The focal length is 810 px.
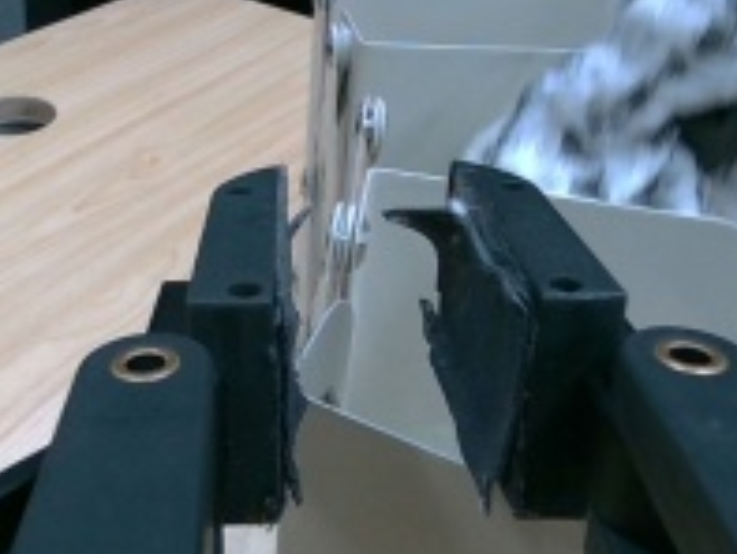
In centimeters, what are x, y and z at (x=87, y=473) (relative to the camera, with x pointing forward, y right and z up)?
(6.0, -2.1, -1.5)

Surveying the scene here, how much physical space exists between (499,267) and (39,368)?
0.266m

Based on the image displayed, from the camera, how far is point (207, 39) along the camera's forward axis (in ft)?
1.876

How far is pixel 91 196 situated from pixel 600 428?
1.205 ft

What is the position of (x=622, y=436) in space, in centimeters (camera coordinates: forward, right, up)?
(7.7, 2.3, -1.5)

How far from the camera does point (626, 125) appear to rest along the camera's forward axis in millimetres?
216

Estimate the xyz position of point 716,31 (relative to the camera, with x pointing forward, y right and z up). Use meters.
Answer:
(0.201, 0.084, 0.059)

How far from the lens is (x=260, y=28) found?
597 millimetres

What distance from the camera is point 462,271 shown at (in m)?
0.100

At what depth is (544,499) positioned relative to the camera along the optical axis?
0.287 feet

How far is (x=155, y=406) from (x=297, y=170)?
1.264 feet

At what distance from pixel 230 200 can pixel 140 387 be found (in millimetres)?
37

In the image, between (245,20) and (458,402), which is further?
(245,20)

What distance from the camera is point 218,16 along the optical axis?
60.7 centimetres

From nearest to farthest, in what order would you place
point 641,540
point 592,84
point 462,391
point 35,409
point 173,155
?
point 641,540 → point 462,391 → point 592,84 → point 35,409 → point 173,155

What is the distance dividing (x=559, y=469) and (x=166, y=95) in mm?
457

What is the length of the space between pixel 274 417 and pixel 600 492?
0.034m

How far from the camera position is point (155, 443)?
0.208 ft

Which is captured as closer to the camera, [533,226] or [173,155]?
[533,226]

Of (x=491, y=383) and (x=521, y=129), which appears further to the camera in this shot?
(x=521, y=129)

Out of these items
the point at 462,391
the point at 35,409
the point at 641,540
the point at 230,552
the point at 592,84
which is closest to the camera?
the point at 641,540

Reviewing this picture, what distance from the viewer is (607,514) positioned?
81mm

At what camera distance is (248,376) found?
0.082 meters
